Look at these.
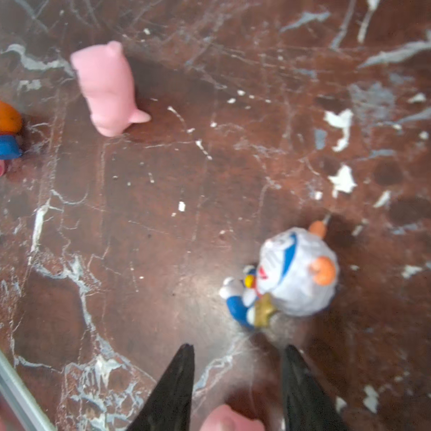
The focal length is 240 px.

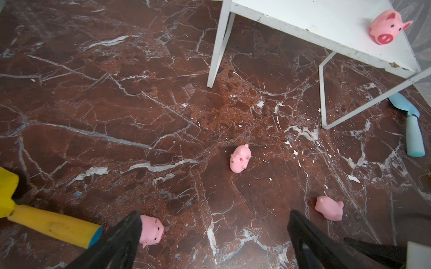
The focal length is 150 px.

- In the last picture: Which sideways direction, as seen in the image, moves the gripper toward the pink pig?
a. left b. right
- b. right
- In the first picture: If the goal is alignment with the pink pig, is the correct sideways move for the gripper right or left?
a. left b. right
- a. left
